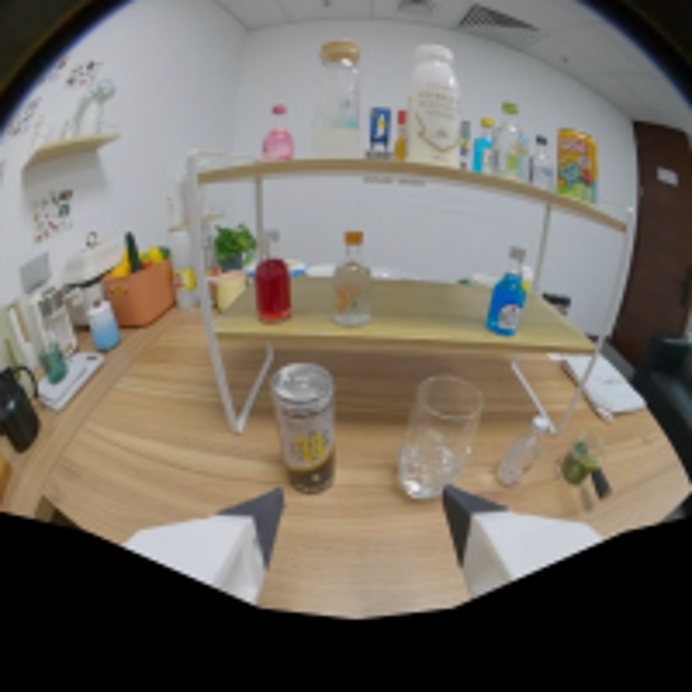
1. camera to the wooden table at (160, 451) distance pls
Use a full sentence.
The camera is separated from the wooden table at (160, 451) by 34.2 cm.
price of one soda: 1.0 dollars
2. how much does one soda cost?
one soda costs 1.0 dollars.
3. Give me the depth of the red bottle at (275, 288). Use a full sentence.
Looking through the camera, the red bottle at (275, 288) is about 30.5 cm away.
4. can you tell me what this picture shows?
a two-jaw gripper faces a wooden table with a can and a glass on it, in front of a two-level shelf holding various bottles.
5. Along the viewing direction, how far away is the blue bottle at (510, 295)? Use a full sentence.
The blue bottle at (510, 295) lies at roughly 28.7 cm from the camera.
6. Need the farther of the small bottle at (524, 451) and the surface at (448, 583) from the camera. Use a full sentence.
Checking the small bottle at (524, 451) against the surface at (448, 583), the farther from the camera turns out to be the small bottle at (524, 451).
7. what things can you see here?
there's a wooden table, a shelf, several bottles, a can, a glass with ice-like pieces, a green plant, an orange container and a dark door.
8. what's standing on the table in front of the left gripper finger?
a drink can with dark liquid at the bottom
